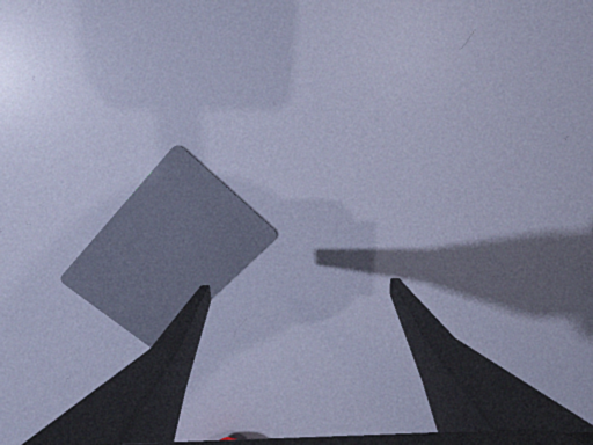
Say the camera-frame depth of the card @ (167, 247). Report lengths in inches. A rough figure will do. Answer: 7 inches.
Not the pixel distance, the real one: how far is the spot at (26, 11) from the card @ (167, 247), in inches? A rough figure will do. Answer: 4 inches.
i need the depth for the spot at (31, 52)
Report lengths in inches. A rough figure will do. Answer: 6 inches.
